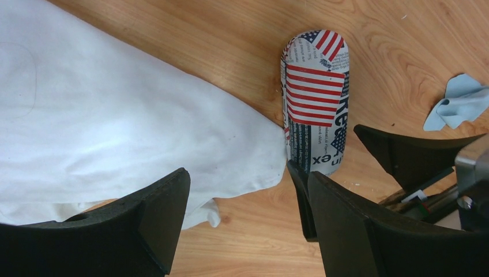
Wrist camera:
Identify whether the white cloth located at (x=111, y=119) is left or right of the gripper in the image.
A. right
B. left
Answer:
B.
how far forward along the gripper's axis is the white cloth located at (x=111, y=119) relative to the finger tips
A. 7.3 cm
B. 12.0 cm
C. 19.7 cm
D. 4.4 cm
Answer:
D.
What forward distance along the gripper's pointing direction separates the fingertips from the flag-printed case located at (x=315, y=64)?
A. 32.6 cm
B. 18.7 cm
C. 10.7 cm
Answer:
C.
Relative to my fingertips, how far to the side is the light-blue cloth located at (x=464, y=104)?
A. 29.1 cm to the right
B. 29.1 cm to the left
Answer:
A.
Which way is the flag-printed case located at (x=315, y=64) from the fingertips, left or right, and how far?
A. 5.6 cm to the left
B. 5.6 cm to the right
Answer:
B.
